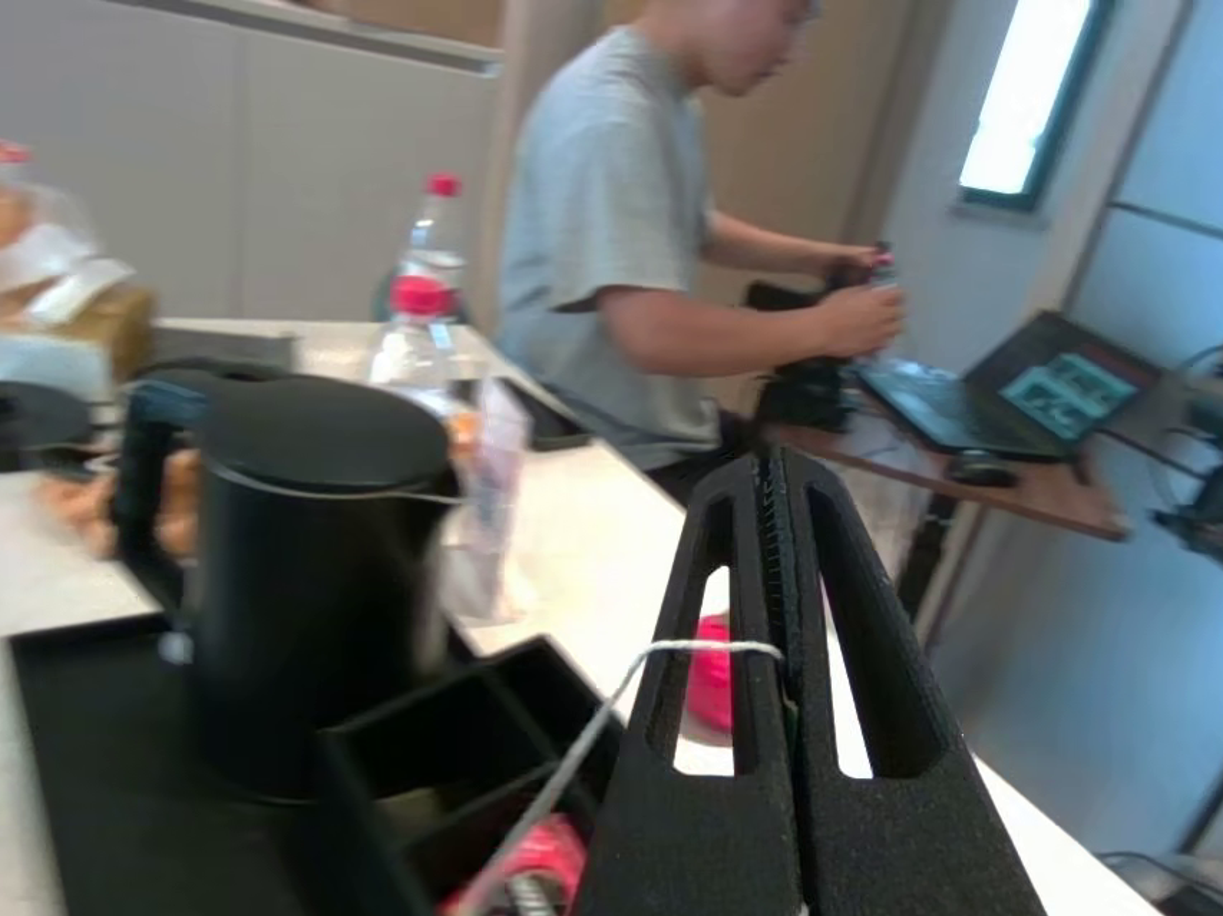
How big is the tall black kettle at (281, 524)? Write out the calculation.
Actual size ≈ 21.6 cm
Endpoints: (258, 794), (295, 376)
Size in pixels = √((295 − 258)² + (794 − 376)²) = 420 px
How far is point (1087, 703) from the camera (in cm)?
164.1
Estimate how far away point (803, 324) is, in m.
1.143
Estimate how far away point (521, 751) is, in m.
0.447
